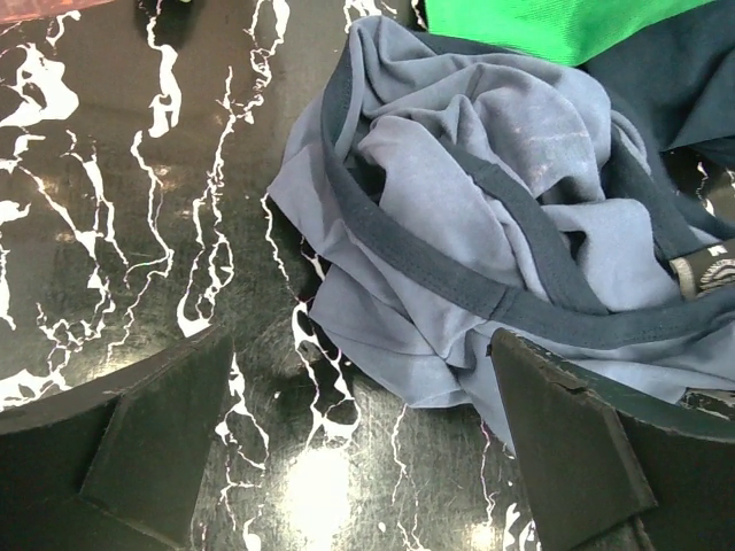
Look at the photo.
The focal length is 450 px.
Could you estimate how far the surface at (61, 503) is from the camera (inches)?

2.7 inches

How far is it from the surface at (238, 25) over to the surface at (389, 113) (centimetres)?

10.6 centimetres

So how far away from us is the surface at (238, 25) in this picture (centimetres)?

24.7 centimetres

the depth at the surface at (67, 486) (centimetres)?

6.9 centimetres

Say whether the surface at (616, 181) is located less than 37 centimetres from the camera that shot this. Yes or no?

Yes

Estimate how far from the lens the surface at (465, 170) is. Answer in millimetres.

177 millimetres

